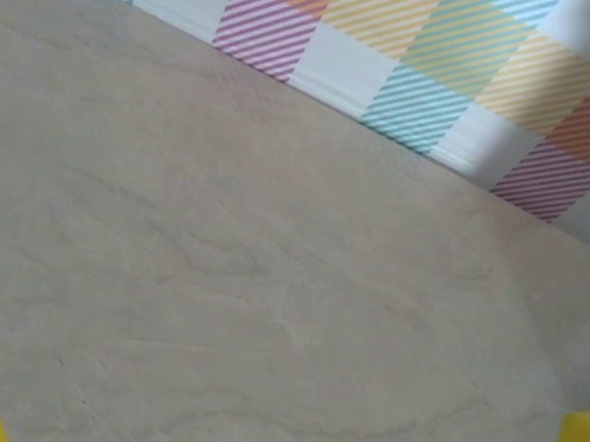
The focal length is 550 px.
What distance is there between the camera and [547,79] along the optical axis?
53.2 cm

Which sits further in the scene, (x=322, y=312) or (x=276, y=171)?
(x=276, y=171)

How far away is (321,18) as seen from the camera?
0.53 meters

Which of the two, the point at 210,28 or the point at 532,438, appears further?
the point at 210,28

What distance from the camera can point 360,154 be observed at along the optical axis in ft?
1.83

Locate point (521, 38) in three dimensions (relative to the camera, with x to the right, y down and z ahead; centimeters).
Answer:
(20.7, -16.7, 50.9)

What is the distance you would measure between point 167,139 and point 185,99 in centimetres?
6.0

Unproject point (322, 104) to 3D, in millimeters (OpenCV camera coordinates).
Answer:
(29, -122, 583)

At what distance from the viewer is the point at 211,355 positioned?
1.167ft

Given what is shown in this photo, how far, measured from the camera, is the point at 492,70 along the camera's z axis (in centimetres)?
53.4

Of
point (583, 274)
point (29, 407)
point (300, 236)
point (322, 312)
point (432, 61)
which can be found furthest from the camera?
point (583, 274)

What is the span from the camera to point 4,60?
0.43 m

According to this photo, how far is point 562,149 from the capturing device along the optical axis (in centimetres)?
58.1

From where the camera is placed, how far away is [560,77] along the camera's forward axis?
52.8 centimetres

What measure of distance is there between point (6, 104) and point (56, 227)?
11.8 cm

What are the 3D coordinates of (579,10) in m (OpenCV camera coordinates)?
(0.247, -0.183, 0.483)

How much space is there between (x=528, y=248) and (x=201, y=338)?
386 millimetres

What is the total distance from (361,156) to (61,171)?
29.1cm

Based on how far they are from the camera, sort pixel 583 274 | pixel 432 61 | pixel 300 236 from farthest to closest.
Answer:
pixel 583 274
pixel 432 61
pixel 300 236

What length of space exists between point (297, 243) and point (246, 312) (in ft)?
0.28

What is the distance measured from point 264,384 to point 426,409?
0.427 feet

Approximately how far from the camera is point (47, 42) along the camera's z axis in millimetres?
465
